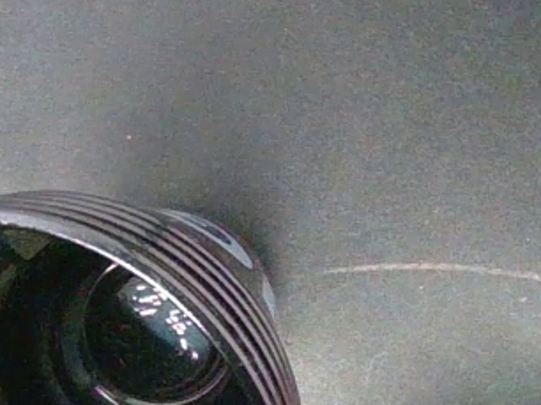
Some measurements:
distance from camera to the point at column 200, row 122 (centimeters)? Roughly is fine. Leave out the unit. 21
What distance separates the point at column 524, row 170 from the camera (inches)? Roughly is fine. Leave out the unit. 8
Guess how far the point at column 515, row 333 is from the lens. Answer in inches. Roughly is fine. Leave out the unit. 8
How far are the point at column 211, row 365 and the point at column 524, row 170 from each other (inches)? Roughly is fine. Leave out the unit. 4
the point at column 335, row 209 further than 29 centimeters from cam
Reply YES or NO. NO
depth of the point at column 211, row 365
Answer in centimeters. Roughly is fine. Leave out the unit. 19
